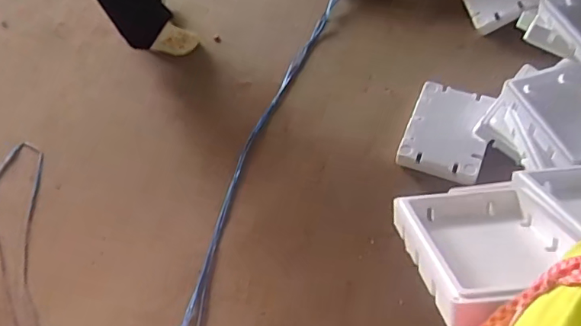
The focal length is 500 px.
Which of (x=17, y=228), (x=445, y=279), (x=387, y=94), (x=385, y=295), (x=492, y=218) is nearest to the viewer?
(x=445, y=279)

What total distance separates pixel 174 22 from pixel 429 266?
5.041 feet

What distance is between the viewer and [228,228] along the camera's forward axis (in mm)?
1488

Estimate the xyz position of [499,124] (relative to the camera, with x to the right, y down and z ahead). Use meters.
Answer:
(0.634, -0.117, 1.522)

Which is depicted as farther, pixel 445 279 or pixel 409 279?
pixel 409 279

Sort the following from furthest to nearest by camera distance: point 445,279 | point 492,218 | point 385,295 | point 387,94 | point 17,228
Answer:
point 387,94, point 17,228, point 385,295, point 492,218, point 445,279

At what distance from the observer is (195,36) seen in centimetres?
202.6

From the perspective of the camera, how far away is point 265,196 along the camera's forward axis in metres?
1.543

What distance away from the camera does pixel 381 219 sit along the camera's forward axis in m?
1.524

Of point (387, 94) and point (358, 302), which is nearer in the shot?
point (358, 302)

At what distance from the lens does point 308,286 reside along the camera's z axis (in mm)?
1394

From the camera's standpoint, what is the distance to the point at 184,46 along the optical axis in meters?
2.024

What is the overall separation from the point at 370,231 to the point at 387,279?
0.163m

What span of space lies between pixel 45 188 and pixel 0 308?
394 millimetres

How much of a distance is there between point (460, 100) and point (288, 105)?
0.582 metres

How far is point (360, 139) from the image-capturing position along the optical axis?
172.5 centimetres

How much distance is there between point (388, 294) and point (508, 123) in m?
0.621

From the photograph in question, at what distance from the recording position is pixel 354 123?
5.814 ft

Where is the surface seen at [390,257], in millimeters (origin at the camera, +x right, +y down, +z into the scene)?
(282, 267, 1419)

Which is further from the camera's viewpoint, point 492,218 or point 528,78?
point 528,78

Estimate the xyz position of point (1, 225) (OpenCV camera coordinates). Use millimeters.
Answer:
(-910, 198, 1572)

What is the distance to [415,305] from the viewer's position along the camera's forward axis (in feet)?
4.521

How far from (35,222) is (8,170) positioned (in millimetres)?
263
